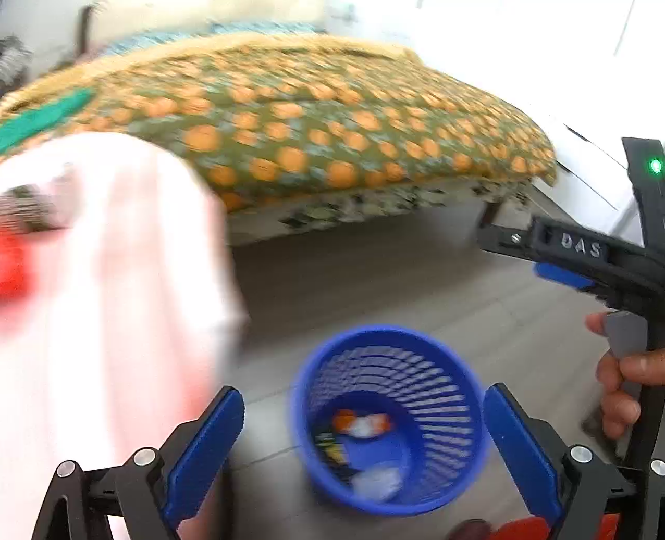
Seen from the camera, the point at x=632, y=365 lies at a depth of 0.111 m.
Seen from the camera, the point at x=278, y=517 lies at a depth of 0.423 m.
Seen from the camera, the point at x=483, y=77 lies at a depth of 1.580 m.
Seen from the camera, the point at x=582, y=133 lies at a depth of 1.150 m.
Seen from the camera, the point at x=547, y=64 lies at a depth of 1.176 m.
